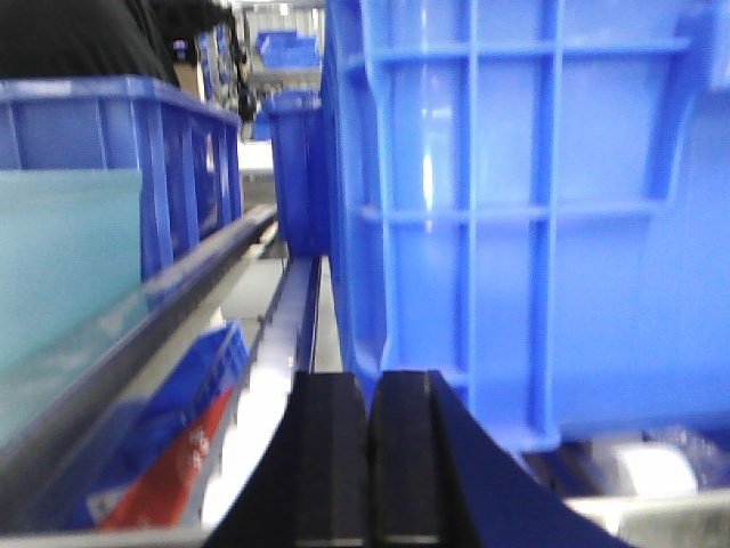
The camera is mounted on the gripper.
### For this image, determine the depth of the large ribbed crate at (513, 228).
about 0.196 m

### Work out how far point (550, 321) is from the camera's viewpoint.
about 0.209 m

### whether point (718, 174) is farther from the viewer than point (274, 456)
yes

